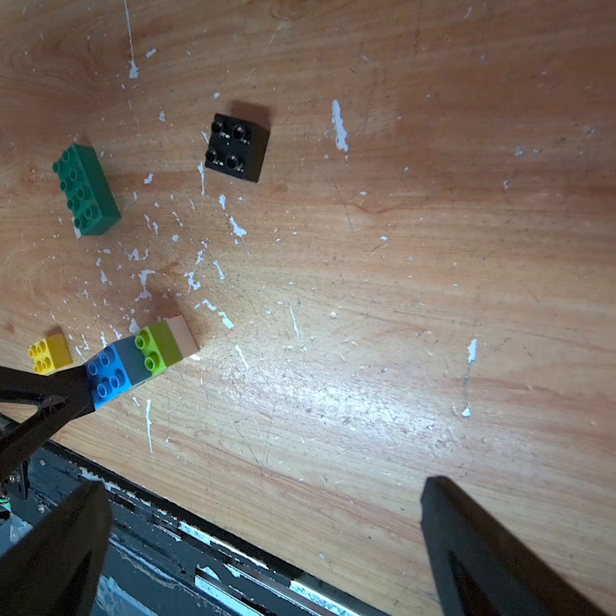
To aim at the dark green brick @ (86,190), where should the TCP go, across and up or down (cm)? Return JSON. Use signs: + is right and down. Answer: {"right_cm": -14.8, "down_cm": -3.7}
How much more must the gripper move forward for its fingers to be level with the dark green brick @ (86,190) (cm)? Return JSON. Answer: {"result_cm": 22.5}
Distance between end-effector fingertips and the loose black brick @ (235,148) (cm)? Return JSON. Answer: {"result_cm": 18.4}
